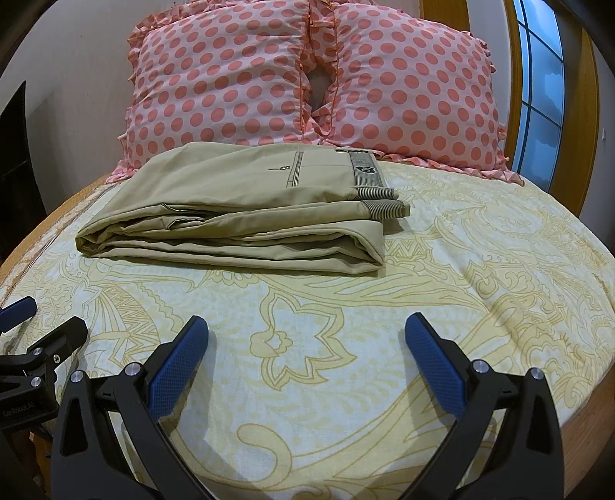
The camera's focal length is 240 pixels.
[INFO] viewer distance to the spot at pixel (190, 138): 39 centimetres
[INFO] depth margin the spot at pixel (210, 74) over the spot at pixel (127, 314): 23 centimetres
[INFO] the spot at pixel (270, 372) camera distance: 10 centimetres
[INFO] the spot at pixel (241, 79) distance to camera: 36 centimetres
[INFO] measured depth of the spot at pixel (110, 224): 15 centimetres
